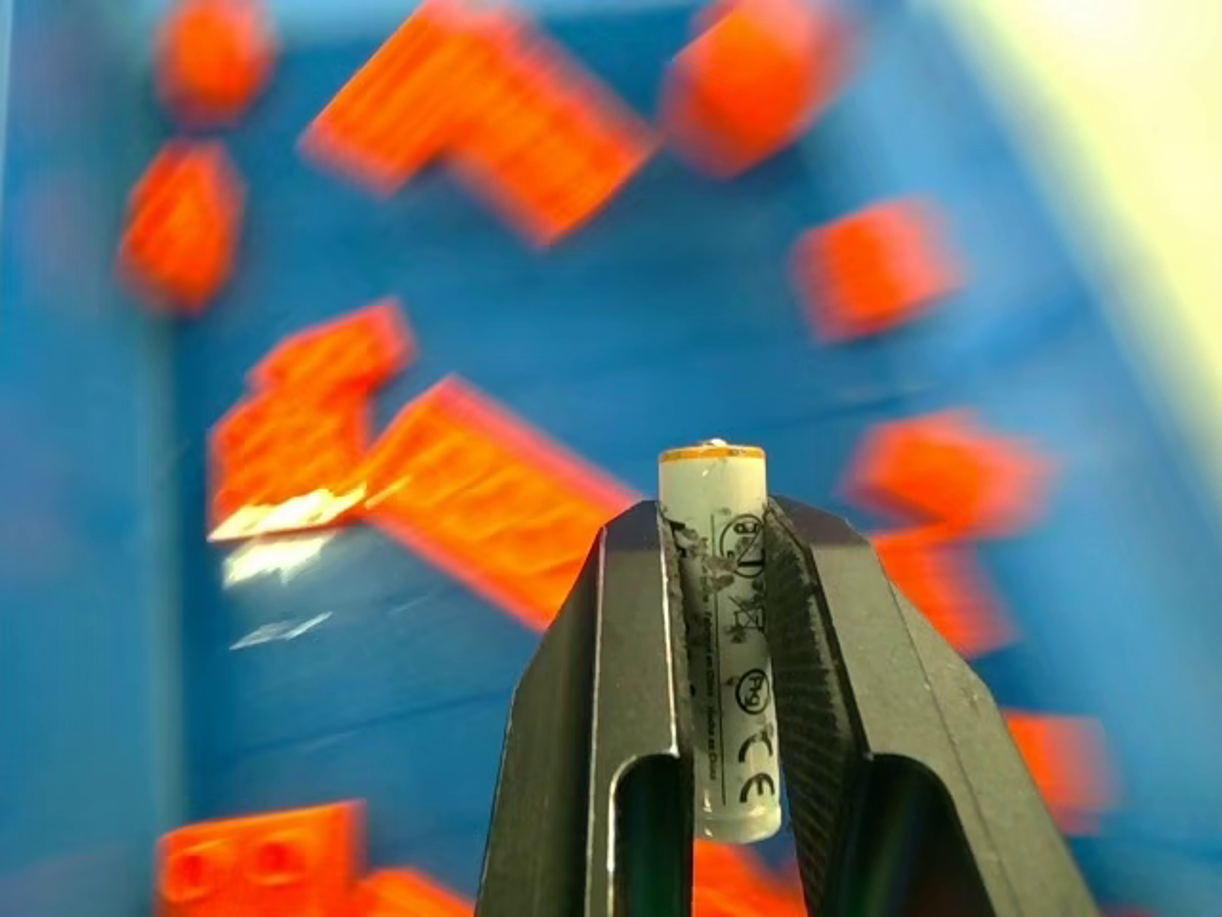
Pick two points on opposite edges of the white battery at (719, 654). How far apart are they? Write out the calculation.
Actual span ≈ 4.9 cm
Edge pixels: (710, 442), (728, 841)
Apparent span = √((728 - 710)² + (841 - 442)²) = 399 px
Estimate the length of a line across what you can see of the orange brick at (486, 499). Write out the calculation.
Actual span ≈ 3.7 cm
Edge pixels: (443, 566), (532, 430)
Apparent span = √((532 - 443)² + (566 - 430)²) = 163 px
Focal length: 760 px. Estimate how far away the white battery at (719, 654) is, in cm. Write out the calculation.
Depth = focal length × actual span / apparent span = 760 × 4.9 / 399 = 9.3 cm
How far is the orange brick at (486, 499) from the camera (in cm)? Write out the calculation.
Depth = focal length × actual span / apparent span = 760 × 3.7 / 163 = 17.3 cm
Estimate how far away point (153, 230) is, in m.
0.180
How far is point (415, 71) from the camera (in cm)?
20.8
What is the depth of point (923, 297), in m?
0.191
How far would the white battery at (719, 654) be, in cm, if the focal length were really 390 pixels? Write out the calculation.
Depth = focal length × actual span / apparent span = 390 × 4.9 / 399 = 4.8 cm
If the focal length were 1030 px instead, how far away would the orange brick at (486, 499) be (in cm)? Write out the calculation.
Depth = focal length × actual span / apparent span = 1030 × 3.7 / 163 = 23.4 cm
